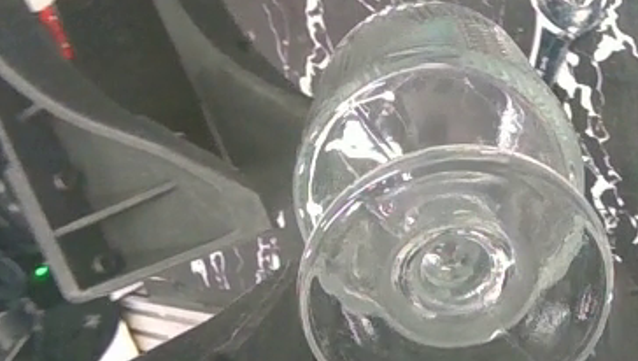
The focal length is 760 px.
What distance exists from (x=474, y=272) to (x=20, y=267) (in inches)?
11.08

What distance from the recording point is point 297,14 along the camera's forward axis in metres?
0.558

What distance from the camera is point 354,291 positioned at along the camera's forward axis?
0.129 metres

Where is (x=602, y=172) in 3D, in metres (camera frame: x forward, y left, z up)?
(0.424, -0.165, 0.005)

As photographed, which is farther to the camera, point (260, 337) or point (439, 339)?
point (439, 339)

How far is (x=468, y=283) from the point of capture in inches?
4.95

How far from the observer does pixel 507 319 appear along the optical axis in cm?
12.6

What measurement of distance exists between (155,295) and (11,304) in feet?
1.768

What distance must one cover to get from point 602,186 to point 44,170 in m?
0.300

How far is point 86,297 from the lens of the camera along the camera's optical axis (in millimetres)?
263

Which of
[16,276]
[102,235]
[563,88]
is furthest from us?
[563,88]

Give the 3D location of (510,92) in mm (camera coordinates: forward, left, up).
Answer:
(144, -37, 17)

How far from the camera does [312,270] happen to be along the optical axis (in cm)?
13.0

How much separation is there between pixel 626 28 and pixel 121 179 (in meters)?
0.268

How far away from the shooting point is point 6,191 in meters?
0.322

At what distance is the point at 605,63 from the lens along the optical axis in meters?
0.397

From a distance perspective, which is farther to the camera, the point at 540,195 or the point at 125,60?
the point at 125,60

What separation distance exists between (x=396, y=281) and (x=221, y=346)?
1.44 inches

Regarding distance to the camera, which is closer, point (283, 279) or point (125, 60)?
point (283, 279)

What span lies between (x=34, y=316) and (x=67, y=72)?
0.489 feet

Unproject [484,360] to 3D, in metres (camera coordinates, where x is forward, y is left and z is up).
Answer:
(0.129, -0.029, -0.031)

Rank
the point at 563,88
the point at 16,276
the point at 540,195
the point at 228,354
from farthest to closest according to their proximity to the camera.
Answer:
the point at 563,88
the point at 16,276
the point at 540,195
the point at 228,354

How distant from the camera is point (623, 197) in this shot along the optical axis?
1.375 feet
